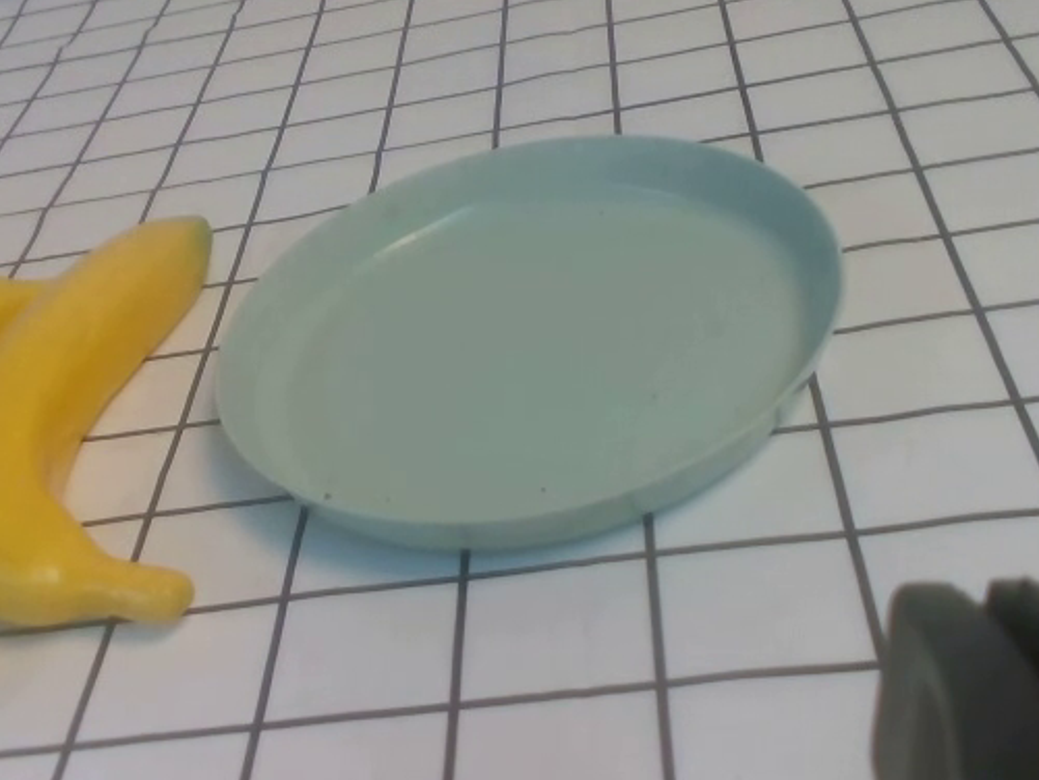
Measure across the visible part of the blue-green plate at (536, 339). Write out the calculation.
Real size: about 19.4 cm
Edge pixels: (223, 417), (841, 272)
Apparent size = sqrt((841 - 223)^2 + (417 - 272)^2) = 635 px
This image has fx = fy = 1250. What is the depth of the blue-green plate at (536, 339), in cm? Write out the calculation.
Distance from the camera = focal length * real size / apparent size = 1250 * 19.4 / 635 = 38.2 cm
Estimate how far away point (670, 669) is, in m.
0.30
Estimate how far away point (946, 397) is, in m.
0.35
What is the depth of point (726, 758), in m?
0.28
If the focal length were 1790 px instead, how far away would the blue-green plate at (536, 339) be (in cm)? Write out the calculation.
Distance from the camera = focal length * real size / apparent size = 1790 * 19.4 / 635 = 54.7 cm
